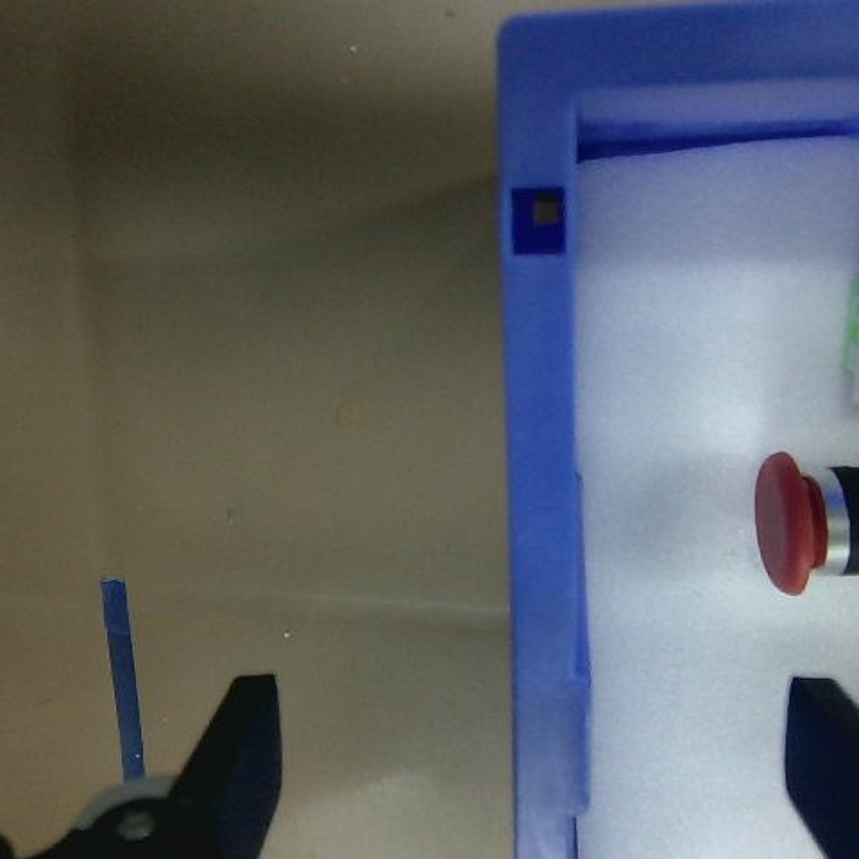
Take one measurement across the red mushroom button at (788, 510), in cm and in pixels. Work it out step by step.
Actual span ≈ 3.9 cm
Endpoints: (783, 451), (796, 595)
Apparent span = sqrt((796 - 783)^2 + (595 - 451)^2) = 145 px
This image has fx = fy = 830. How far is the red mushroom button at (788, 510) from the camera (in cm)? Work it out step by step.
Distance from the camera = focal length * actual span / apparent span = 830 * 3.9 / 145 = 22.3 cm
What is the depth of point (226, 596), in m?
0.31
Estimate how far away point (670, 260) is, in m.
0.24
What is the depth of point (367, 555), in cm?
29.7
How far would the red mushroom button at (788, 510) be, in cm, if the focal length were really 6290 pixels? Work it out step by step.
Distance from the camera = focal length * actual span / apparent span = 6290 * 3.9 / 145 = 169.2 cm
